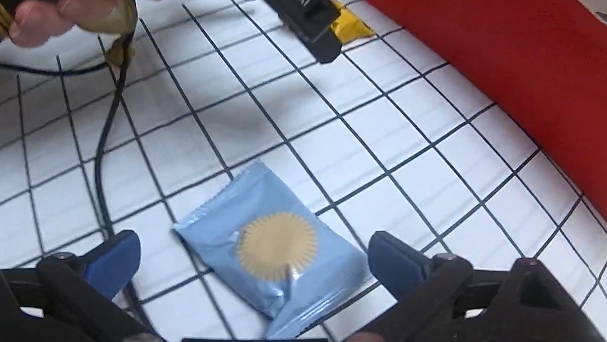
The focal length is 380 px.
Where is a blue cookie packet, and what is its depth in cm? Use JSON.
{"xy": [296, 301], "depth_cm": 14.6}
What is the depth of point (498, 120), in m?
0.22
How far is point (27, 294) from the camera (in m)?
0.07
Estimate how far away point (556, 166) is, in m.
0.20
